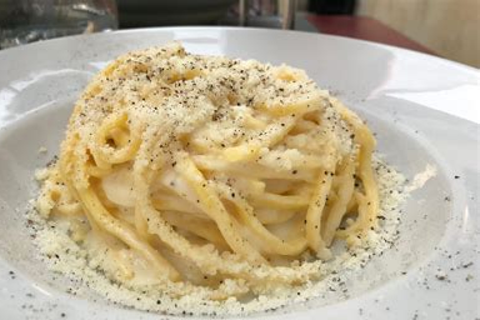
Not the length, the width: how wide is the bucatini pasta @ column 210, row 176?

4.3 inches

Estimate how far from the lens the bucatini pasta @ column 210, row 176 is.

12.5 inches

